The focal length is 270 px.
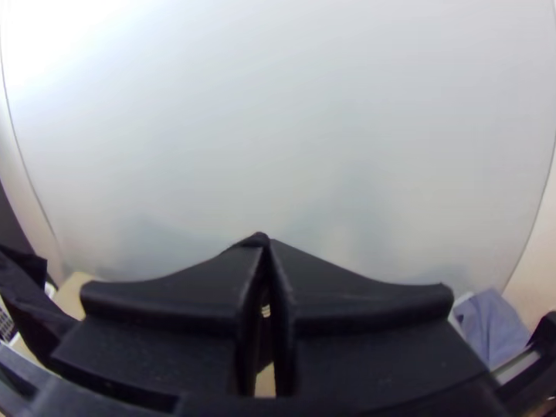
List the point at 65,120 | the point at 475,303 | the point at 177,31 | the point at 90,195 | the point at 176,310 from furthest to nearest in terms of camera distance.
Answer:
the point at 90,195 > the point at 65,120 > the point at 177,31 > the point at 475,303 > the point at 176,310

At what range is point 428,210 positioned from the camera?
0.544 m

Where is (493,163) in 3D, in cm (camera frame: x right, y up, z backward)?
(49.7, 8.4, -45.2)

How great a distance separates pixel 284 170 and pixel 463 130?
40.0 cm

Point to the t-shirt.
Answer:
(22, 286)

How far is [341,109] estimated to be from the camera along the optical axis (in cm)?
46.8

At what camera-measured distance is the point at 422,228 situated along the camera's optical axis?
0.571 metres

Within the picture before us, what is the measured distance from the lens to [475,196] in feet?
1.649

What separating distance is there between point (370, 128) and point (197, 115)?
35.9 cm

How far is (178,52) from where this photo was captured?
452 mm

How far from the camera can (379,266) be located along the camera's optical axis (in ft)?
2.130

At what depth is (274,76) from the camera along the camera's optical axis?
45.5 centimetres

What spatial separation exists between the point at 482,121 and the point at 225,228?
2.169ft

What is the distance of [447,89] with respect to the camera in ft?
1.317

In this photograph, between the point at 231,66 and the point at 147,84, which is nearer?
the point at 231,66

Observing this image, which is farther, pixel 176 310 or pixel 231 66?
pixel 231 66

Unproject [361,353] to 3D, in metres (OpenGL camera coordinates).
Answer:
(0.014, -0.024, -0.037)

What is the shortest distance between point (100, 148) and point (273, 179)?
50.9 centimetres
